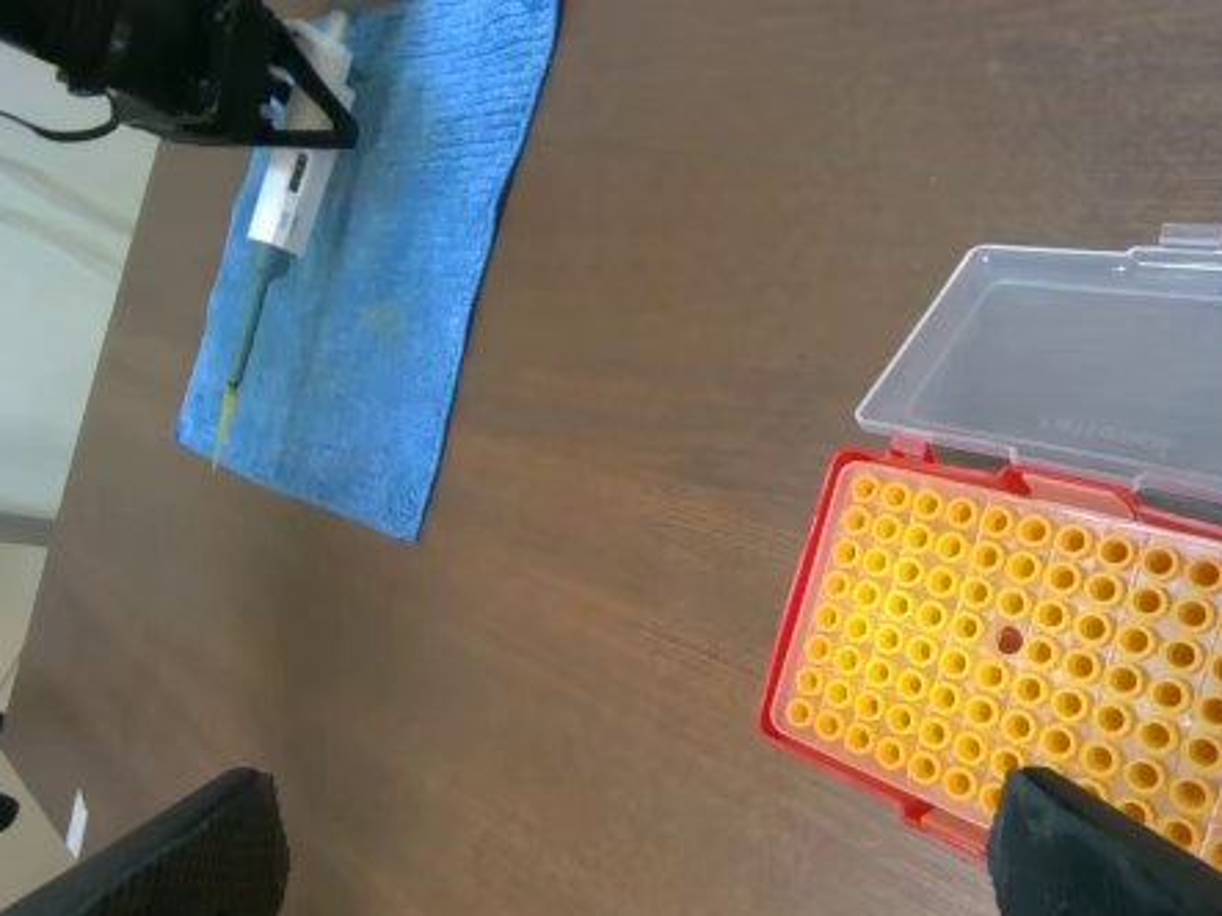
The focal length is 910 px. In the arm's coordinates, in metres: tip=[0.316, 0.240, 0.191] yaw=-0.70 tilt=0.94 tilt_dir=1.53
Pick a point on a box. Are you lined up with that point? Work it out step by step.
Box: pixel (1055, 677)
Going straight down, the gripper lands at: (1046, 763)
Offset right in the picture ≈ 0.002 m
Offset up in the picture ≈ 0.019 m
Picture right, in the arm's axes = (cos(yaw), sin(yaw)) = (cos(-0.70), sin(-0.70)) = (0.765, -0.644)
Picture up, in the arm's axes = (-sin(yaw), cos(yaw)) = (0.644, 0.765)
Move = offset right · picture right + offset up · picture up = 0.002 · (0.765, -0.644) + 0.019 · (0.644, 0.765) = (0.014, 0.013) m
New position = tip + move = (0.316, 0.240) + (0.014, 0.013) = (0.330, 0.253) m
Length of the move = √(0.014² + 0.013²) = 0.019 m
Lined up (within 0.02 m)? 0.019 < 0.02, so yes
